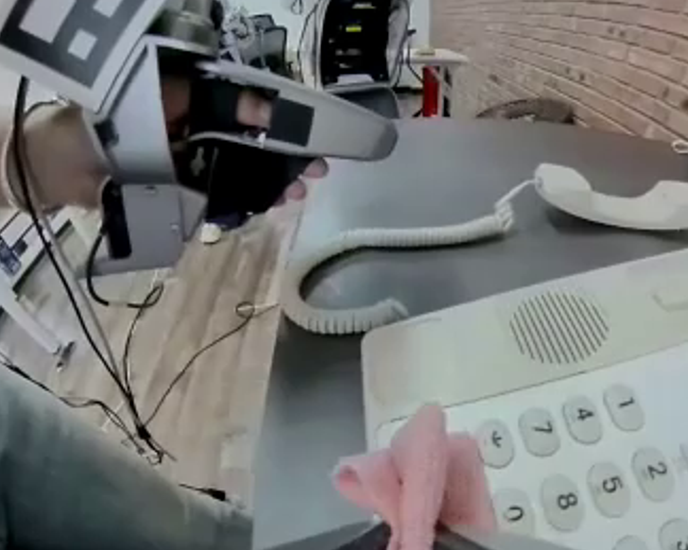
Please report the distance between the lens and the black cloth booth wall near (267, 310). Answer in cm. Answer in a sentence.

I don't see the black cloth booth wall anywhere in the frame.

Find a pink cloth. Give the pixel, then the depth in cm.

(415, 485), 8.7 centimetres

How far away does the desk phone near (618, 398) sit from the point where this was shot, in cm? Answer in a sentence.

Measured from the camera, the desk phone near (618, 398) is 9.0 centimetres away.

